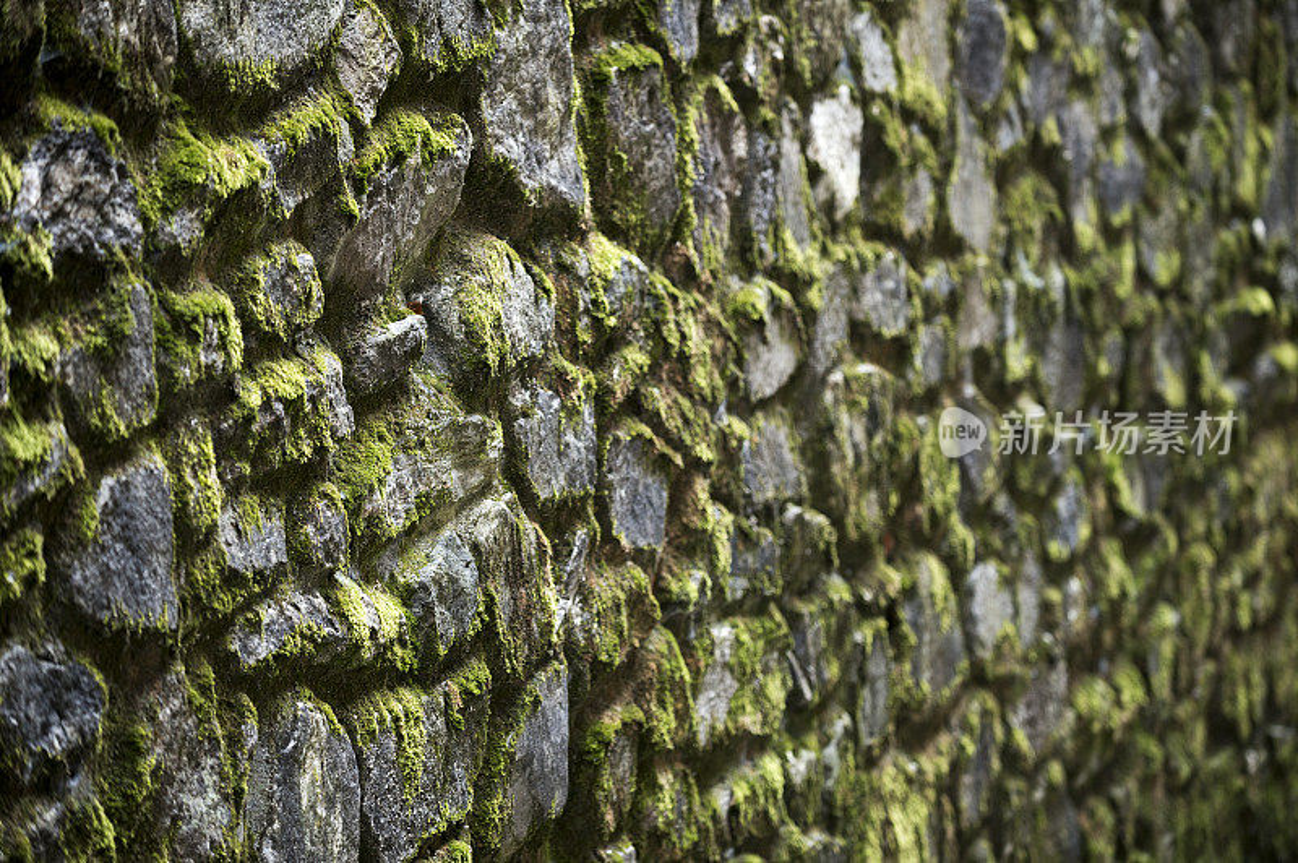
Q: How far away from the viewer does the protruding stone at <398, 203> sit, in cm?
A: 250.0
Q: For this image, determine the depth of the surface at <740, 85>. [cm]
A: 319.5
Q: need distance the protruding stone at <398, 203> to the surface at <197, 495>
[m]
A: 0.482
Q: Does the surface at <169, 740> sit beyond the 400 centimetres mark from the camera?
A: no
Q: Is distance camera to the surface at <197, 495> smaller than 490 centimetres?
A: yes
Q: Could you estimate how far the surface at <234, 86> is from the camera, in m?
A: 2.276
